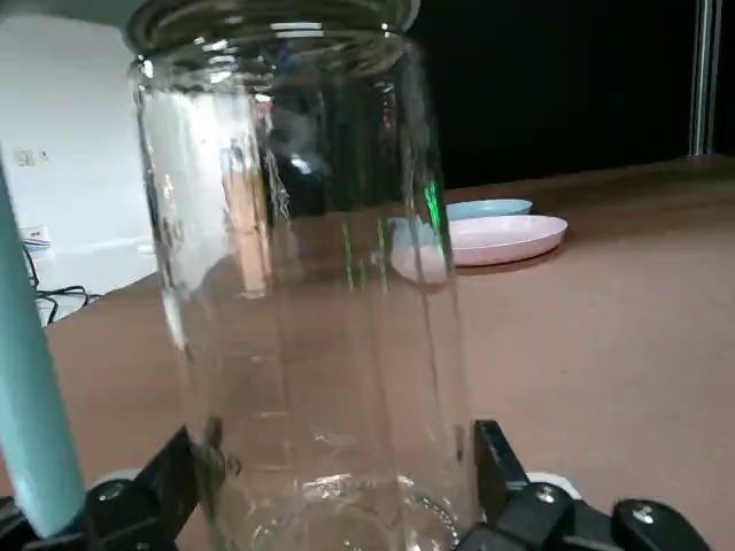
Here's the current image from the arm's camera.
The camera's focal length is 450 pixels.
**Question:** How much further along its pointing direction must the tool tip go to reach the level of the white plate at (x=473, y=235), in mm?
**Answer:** 416 mm

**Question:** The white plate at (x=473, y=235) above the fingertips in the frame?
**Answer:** yes

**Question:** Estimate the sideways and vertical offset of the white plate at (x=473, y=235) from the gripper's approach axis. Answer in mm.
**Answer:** right by 132 mm, up by 57 mm

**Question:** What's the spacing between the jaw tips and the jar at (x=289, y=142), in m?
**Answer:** 0.101 m

